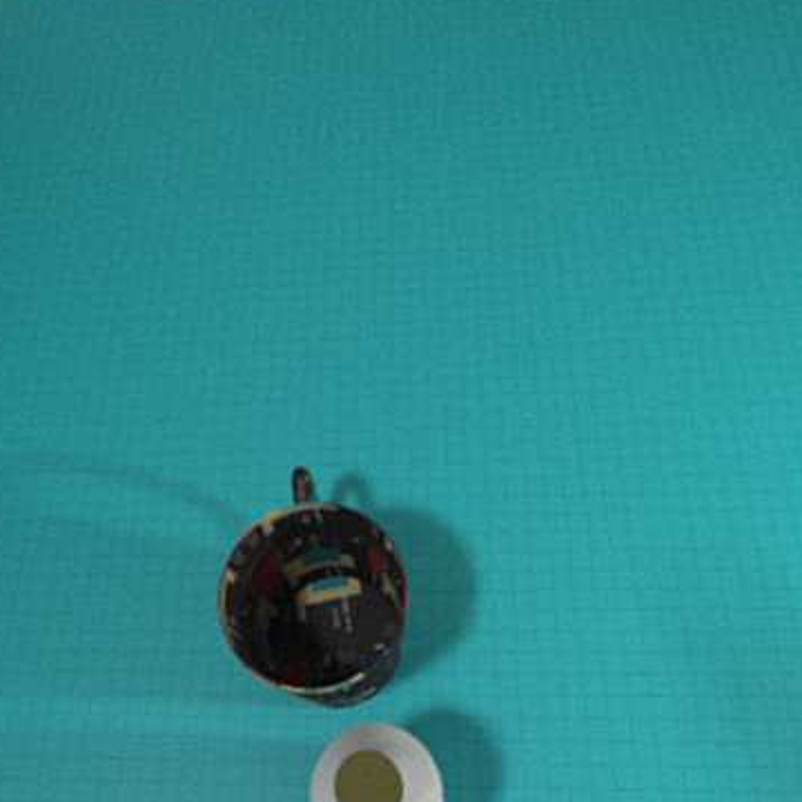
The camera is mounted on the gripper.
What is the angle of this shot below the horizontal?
Approximately 63 degrees
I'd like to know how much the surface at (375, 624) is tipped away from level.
Approximately 0 degrees
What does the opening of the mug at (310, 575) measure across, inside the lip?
Approximately 3.8 in
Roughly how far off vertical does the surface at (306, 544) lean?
Approximately 5 degrees
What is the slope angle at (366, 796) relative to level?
Approximately 0 degrees
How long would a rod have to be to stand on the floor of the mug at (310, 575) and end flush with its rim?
Approximately 4.1 in
